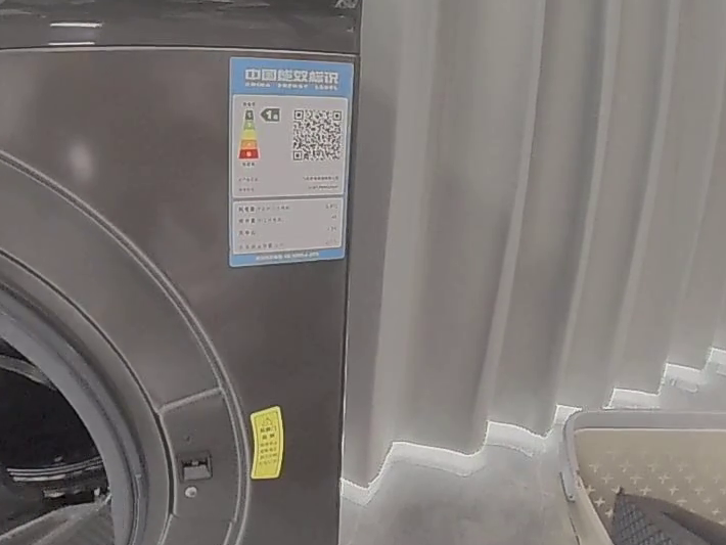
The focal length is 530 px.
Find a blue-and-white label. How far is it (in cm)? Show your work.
Position in the image: (286, 107)
Edge pixels: (290, 59), (290, 262)
Size in the image = 262 - 59 = 203 px
Actual size: about 10.9 cm
Distance from the camera = focal length * actual size / size in the image = 530 * 10.9 / 203 = 28.5 cm
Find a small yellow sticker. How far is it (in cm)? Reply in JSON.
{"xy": [266, 423], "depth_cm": 32.1}
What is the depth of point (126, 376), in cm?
29.0
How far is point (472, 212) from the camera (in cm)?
89.1
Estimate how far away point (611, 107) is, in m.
0.981
